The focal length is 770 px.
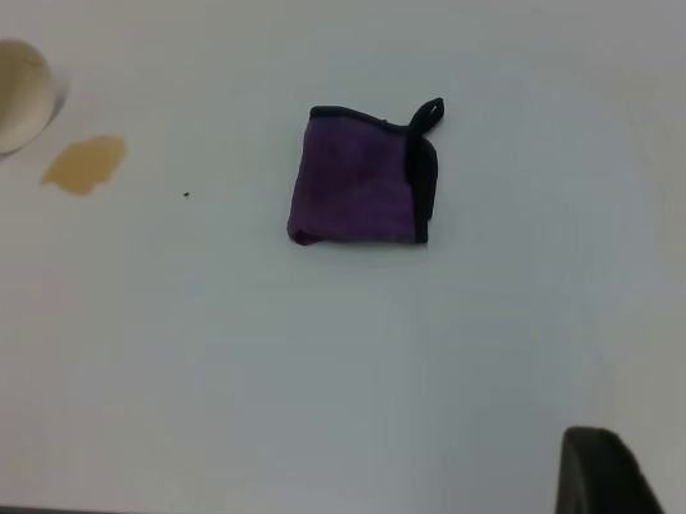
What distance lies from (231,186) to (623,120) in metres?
0.316

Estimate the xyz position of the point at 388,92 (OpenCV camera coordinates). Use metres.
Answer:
(0.038, -0.137, 0.646)

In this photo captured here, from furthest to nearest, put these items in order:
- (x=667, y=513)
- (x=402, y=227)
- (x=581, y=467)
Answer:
(x=402, y=227) → (x=667, y=513) → (x=581, y=467)

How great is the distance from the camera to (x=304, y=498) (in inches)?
18.38

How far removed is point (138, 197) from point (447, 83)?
0.880 ft

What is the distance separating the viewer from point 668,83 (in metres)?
0.640

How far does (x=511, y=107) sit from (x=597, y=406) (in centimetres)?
26.1

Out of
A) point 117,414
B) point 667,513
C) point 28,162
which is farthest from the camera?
point 28,162

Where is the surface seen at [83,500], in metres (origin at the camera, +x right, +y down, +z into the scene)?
(-0.156, 0.147, 0.472)

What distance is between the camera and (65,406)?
0.506m

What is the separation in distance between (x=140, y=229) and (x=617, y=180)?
36.1cm

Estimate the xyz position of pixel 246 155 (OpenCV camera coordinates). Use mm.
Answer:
(-76, -80, 615)

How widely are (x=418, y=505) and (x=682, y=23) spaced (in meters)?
0.485

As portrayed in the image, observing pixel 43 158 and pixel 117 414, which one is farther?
pixel 43 158

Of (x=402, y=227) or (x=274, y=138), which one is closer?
(x=402, y=227)

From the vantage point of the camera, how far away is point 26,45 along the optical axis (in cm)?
60.5

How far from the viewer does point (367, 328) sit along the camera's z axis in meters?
0.527

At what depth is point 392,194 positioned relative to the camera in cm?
56.3

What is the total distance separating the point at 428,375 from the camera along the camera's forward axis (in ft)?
1.661

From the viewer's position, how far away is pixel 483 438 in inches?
18.98

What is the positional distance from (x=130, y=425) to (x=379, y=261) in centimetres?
20.1

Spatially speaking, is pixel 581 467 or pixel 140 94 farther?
pixel 140 94

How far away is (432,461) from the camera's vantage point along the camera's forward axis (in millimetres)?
476
